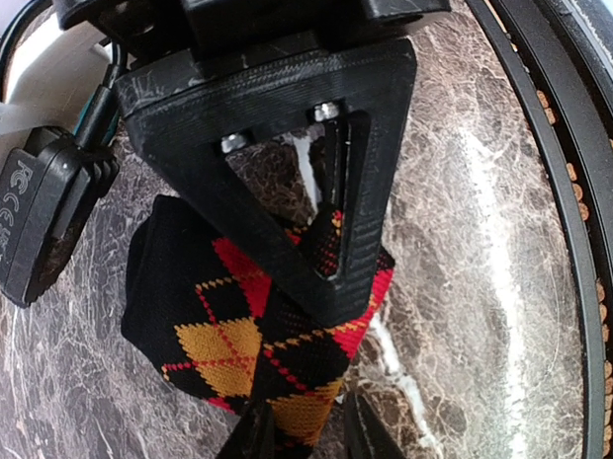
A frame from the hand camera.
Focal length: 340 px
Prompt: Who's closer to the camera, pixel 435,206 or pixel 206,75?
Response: pixel 206,75

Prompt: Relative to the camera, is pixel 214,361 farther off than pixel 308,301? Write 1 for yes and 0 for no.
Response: 1

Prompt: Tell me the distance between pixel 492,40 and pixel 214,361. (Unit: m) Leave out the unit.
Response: 0.190

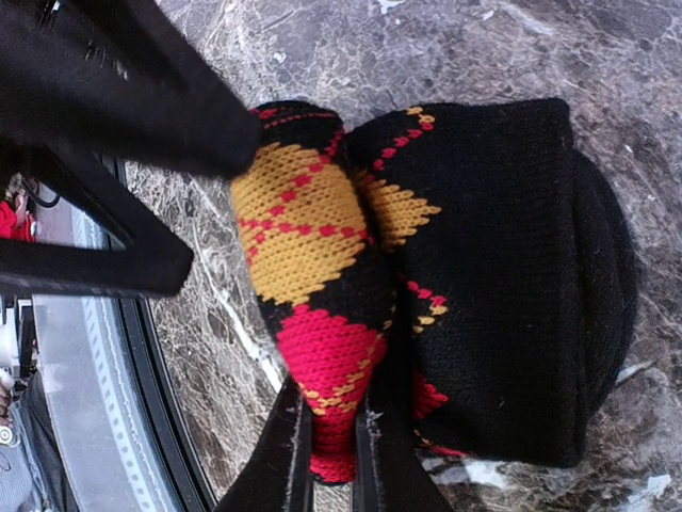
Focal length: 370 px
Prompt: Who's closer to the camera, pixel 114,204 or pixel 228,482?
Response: pixel 114,204

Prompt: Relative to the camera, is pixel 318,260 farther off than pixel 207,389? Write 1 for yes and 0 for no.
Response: 0

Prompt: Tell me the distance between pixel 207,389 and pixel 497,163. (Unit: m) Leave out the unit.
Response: 0.143

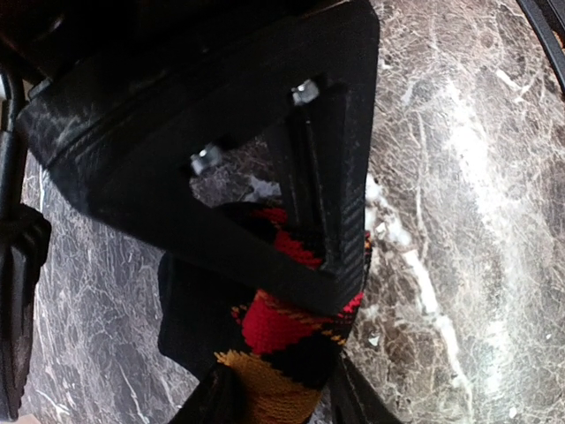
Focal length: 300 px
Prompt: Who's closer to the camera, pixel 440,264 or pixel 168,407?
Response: pixel 440,264

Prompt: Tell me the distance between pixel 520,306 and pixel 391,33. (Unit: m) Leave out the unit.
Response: 0.119

